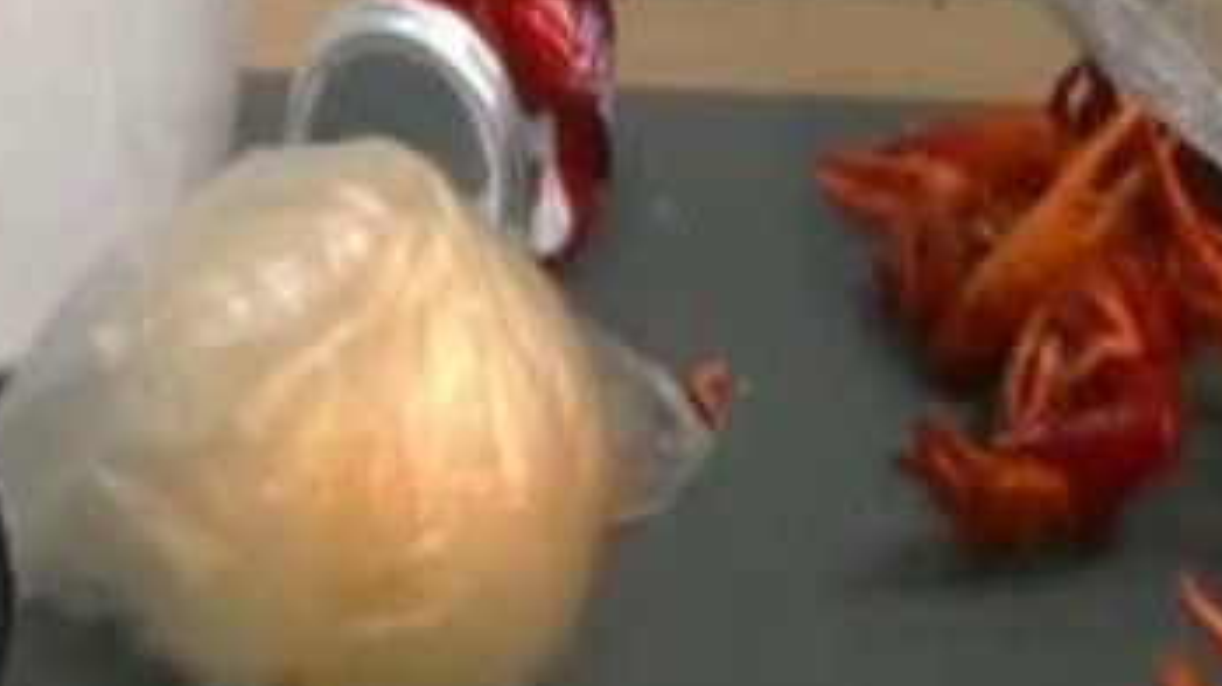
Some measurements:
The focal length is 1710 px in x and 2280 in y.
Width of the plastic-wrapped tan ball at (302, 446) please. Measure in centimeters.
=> 7.9 cm
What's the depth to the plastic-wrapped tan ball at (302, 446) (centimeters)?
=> 22.1 cm
